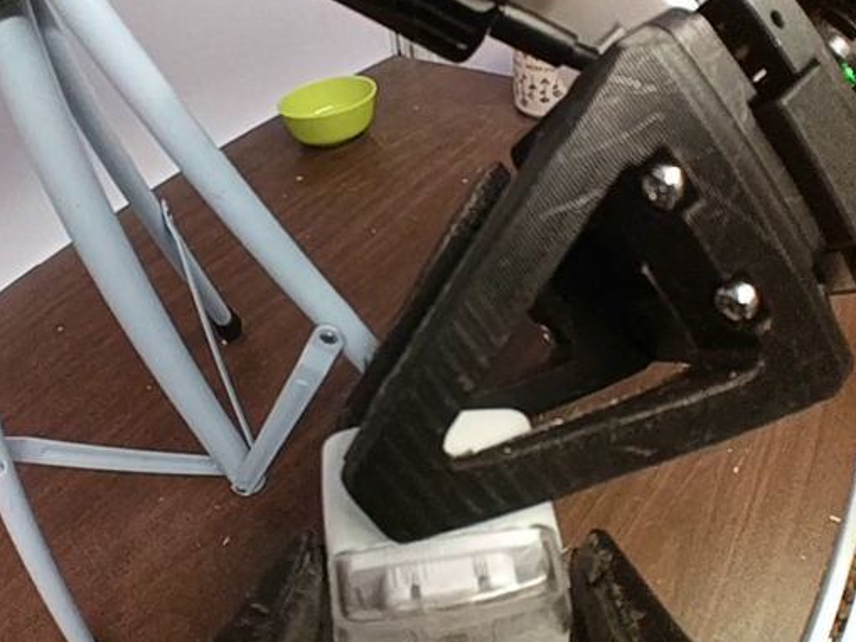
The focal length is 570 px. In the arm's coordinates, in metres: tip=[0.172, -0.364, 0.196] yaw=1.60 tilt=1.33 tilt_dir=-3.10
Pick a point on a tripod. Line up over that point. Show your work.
Tripod: pixel (53, 107)
Where the gripper would land: (450, 562)
Gap right in the image ≈ -0.117 m
Gap up in the image ≈ 0.101 m
Image right, in the arm's axes = (cos(yaw), sin(yaw)) = (cos(1.60), sin(1.60)) = (-0.029, 1.000)
Image up, in the arm's axes = (-sin(yaw), cos(yaw)) = (-1.000, -0.029)
Move = gap right · image right + gap up · image up = -0.117 · (-0.029, 1.000) + 0.101 · (-1.000, -0.029) = (-0.098, -0.120) m
Target = tip + move = (0.172, -0.364) + (-0.098, -0.120) = (0.074, -0.484) m
Distance to move = √((-0.098)² + (-0.120)²) = 0.155 m
Lined up to begin with (within 0.02 m)? 0.155 ≥ 0.02, so no
